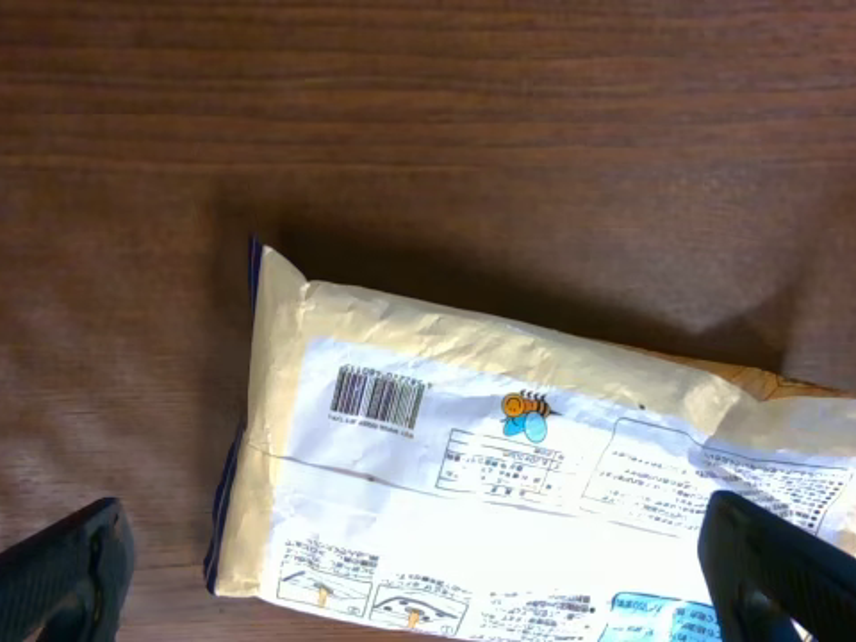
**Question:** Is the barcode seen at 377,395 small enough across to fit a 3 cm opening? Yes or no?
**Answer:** Yes.

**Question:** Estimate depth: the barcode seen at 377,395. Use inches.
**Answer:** 6.5

